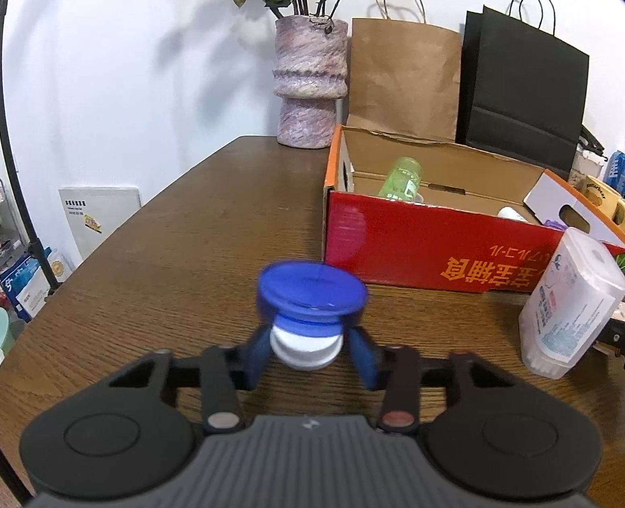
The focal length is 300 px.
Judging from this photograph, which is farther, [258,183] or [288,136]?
[288,136]

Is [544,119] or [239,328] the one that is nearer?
[239,328]

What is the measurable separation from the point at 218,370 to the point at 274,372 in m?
0.077

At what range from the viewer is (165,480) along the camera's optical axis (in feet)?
0.119

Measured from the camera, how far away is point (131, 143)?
0.656 meters

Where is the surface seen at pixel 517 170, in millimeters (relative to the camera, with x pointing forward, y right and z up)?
(350, 300, 123)

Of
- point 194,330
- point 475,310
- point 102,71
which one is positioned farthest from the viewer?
point 102,71

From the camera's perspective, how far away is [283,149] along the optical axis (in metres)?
0.497

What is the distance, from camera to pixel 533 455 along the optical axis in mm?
37

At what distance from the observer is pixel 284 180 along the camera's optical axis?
0.377 m

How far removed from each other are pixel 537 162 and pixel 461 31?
0.297 m

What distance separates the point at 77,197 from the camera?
0.774 meters

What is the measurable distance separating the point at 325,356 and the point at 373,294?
3.07 inches

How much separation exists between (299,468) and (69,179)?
1.124 m

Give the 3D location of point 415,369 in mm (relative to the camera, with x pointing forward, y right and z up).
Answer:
(83, 32, -35)

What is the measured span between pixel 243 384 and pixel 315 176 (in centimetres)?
33.5

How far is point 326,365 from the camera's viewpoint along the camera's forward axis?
0.471ft

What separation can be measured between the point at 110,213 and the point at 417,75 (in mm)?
920

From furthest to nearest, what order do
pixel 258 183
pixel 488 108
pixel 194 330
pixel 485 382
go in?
1. pixel 488 108
2. pixel 258 183
3. pixel 194 330
4. pixel 485 382

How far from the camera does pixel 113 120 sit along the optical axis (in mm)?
621

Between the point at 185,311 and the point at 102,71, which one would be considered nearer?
the point at 185,311

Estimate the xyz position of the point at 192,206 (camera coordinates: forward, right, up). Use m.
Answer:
(0.307, -0.132, 0.052)

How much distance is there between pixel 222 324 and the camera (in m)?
0.179
